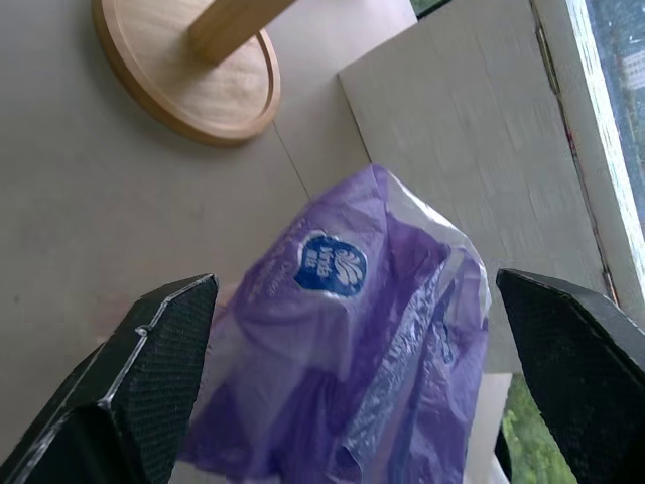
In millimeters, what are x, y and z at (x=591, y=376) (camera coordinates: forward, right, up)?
(67, 47, -23)

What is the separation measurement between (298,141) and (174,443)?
0.913 ft

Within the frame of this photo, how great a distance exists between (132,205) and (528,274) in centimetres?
19.0

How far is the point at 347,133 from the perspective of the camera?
38.7 cm

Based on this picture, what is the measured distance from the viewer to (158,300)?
0.078 metres

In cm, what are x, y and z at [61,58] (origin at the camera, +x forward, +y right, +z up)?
(20.1, -13.0, 9.3)

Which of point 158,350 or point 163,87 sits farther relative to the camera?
point 163,87

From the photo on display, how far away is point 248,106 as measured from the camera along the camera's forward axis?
0.890 feet

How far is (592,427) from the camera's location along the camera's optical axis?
0.066m

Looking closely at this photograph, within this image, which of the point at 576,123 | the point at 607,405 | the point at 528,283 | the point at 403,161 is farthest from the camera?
the point at 403,161

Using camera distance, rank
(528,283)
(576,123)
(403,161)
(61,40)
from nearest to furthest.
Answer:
1. (528,283)
2. (61,40)
3. (576,123)
4. (403,161)

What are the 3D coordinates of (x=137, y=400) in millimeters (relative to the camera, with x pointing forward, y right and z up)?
(62, -28, -25)

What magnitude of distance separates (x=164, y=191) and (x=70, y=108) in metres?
0.061

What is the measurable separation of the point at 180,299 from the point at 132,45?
0.634ft

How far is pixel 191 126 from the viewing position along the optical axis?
0.761 feet

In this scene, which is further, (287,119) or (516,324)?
(287,119)

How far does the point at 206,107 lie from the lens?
0.798 feet

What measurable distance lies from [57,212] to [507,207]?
0.324 m

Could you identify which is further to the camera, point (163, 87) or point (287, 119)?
point (287, 119)

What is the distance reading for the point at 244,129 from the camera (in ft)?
0.859

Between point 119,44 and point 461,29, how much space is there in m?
0.246

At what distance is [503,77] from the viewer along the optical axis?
29.8 centimetres

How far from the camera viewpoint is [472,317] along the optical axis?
149 mm
